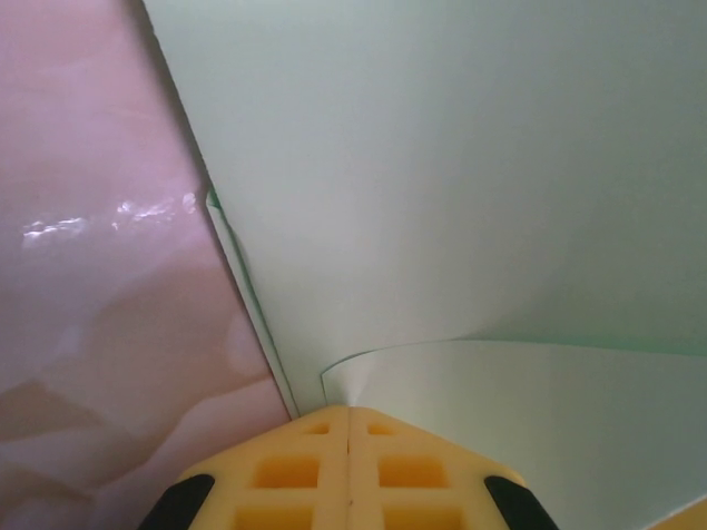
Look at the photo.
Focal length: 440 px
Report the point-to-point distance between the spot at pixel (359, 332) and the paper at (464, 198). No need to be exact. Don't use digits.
thirty-six millimetres
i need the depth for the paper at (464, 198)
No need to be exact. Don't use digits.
ninety-two millimetres
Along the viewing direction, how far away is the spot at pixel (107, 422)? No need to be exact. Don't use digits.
sixty-three millimetres
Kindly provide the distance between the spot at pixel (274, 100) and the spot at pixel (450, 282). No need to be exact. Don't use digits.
fifty-two millimetres
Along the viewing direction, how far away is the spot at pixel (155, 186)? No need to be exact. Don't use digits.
sixty-five millimetres
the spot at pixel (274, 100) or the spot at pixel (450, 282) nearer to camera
the spot at pixel (274, 100)
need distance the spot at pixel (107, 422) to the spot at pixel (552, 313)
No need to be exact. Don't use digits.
ninety-two millimetres
